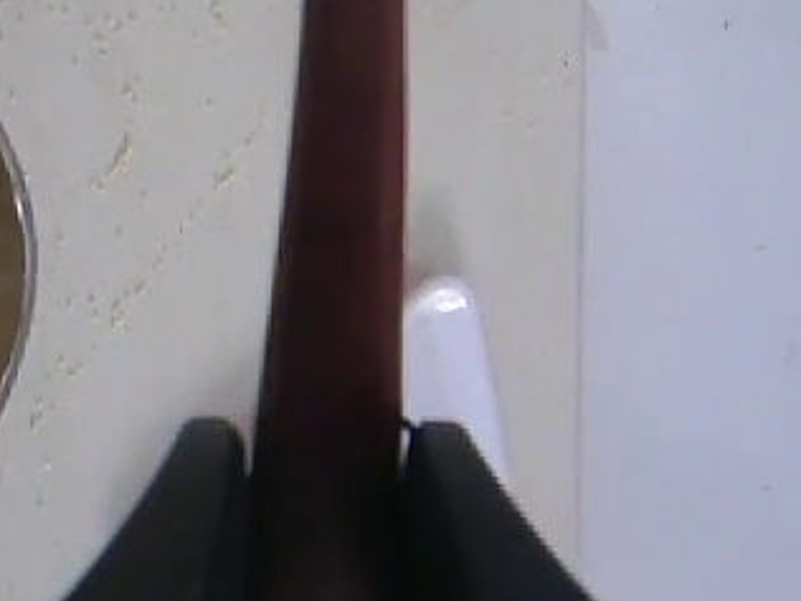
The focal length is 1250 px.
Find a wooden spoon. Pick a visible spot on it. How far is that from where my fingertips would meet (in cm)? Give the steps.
Where the fingertips would meet: at (323, 513), depth ≈ 12.0 cm
Wooden spoon: at (330, 374), depth ≈ 11.0 cm
Forward = object depth - fingertip depth = 11.0 - 12.0 = -1.0 cm
Right of the fingertips ≈ 0.1 cm
Down from the fingertips ≈ -1.5 cm
Straight-line distance = sqrt(forward^2 + right^2 + down^2) = sqrt((-1.0)^2 + 0.1^2 + (-1.5)^2) = 1.8 cm
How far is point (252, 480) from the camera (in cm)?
11.0
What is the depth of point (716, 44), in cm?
52.4
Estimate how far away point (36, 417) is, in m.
0.381
